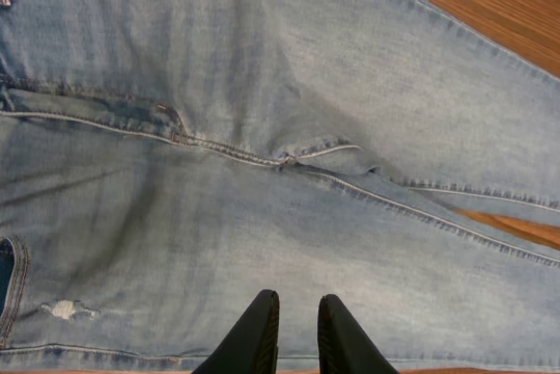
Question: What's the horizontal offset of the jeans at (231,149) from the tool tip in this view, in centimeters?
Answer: 6.3 centimeters left

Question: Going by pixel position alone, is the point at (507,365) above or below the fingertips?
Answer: below

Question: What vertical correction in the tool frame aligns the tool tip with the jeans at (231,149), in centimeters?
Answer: 3.2 centimeters down

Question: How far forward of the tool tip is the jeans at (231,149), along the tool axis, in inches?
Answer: 8.7 inches

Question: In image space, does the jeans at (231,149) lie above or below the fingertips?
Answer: above

